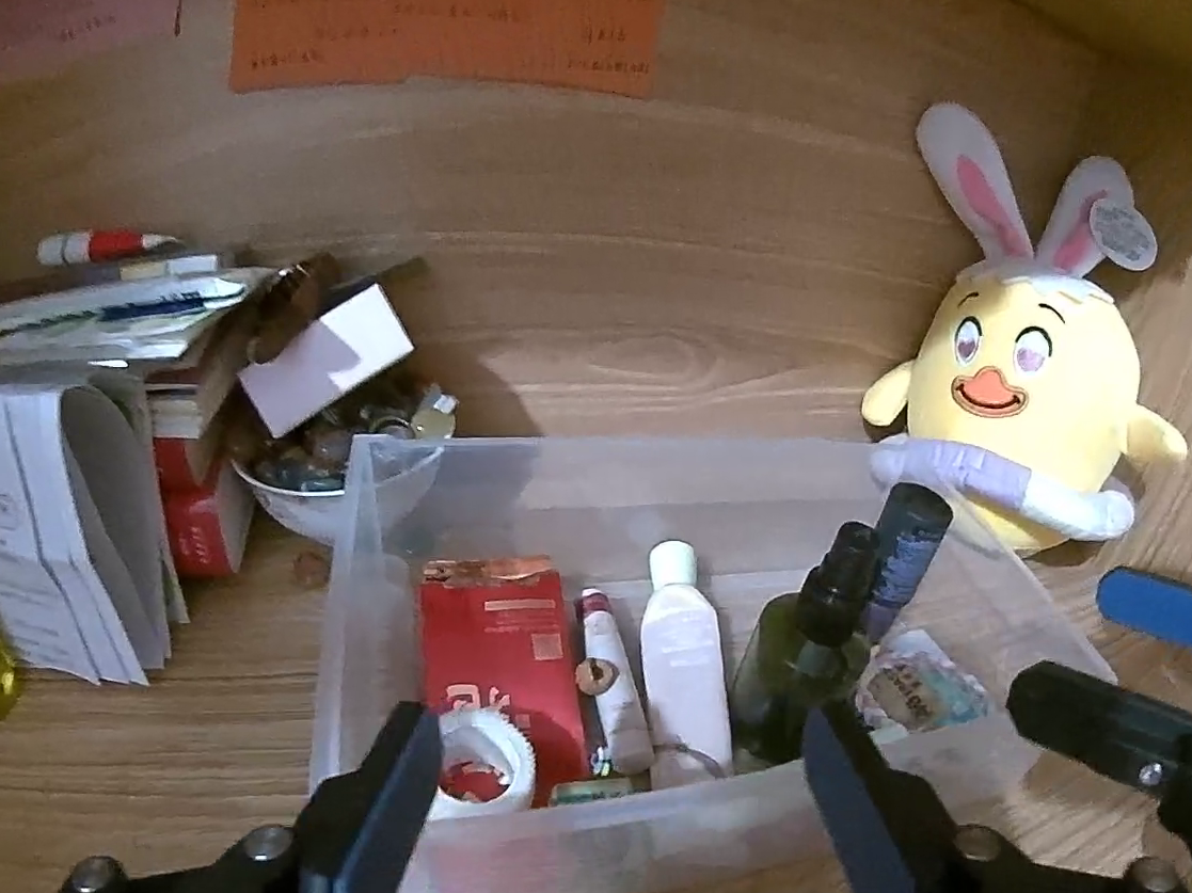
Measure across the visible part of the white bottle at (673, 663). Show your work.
True size: about 3.1 cm
Endpoints: (643, 666), (722, 659)
Apparent size = sqrt((722 - 643)^2 + (666 - 659)^2) = 79 px
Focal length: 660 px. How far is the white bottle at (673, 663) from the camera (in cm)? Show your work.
Distance = focal length * true size / apparent size = 660 * 3.1 / 79 = 25.9 cm
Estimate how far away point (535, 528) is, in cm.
27.6
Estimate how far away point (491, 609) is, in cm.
23.9
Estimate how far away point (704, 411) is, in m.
0.405
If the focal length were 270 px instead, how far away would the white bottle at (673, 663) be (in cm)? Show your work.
Distance = focal length * true size / apparent size = 270 * 3.1 / 79 = 10.6 cm
